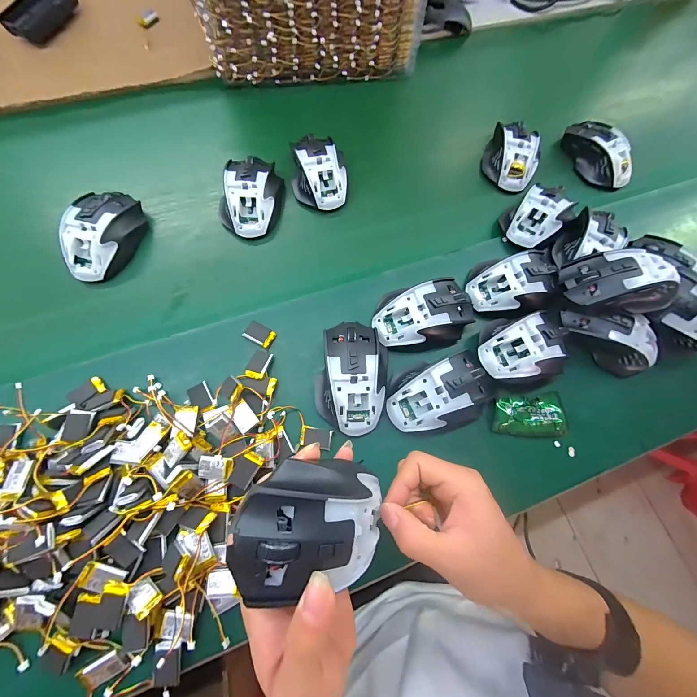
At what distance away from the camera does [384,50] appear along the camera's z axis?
0.48 m

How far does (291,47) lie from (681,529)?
5.640ft

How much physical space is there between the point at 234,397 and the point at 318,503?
0.17 m

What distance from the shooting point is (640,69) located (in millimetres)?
913

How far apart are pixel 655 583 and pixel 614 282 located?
1.27 meters

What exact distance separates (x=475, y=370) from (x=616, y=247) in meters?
0.25

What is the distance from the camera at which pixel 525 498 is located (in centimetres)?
33.2

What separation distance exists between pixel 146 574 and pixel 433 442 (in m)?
0.29

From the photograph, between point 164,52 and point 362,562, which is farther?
point 164,52

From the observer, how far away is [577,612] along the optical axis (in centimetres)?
23.1

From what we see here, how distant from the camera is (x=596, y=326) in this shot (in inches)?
13.86

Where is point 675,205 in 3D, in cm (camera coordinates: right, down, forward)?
(51.9, -22.7, 49.5)

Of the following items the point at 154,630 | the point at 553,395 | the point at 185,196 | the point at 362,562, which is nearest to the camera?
the point at 362,562

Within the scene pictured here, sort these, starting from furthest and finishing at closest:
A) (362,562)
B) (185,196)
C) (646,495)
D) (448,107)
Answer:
(646,495), (448,107), (185,196), (362,562)

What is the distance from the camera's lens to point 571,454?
0.34m

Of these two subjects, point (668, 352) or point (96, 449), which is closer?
point (96, 449)

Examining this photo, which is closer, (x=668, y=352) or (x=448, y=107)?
(x=668, y=352)

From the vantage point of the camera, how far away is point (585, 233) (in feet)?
1.25

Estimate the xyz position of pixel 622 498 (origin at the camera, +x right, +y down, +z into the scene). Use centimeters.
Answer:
(93.7, 51.3, 106.8)

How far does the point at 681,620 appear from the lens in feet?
3.31

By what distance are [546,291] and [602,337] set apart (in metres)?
0.08

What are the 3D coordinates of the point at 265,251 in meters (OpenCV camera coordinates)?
(-0.110, -0.129, 0.416)

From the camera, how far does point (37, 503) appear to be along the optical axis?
264 mm
